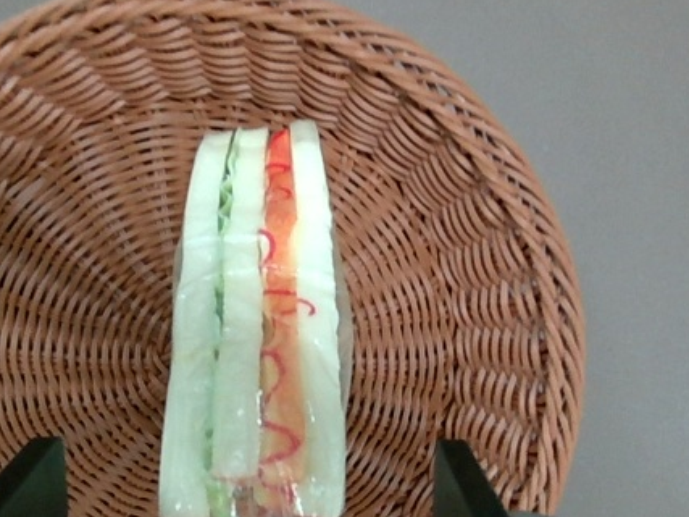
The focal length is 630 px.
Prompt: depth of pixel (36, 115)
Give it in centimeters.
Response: Estimated at 23.8 centimeters.

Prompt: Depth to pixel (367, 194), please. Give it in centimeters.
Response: 27.5 centimeters, roughly.

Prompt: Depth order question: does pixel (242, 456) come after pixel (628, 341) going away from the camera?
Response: nope

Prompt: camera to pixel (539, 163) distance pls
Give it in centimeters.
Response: Looks like 29.7 centimeters.

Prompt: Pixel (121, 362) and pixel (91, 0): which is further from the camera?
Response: Pixel (121, 362) is deeper.

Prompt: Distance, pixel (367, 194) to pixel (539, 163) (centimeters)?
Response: I get 8.5 centimeters.

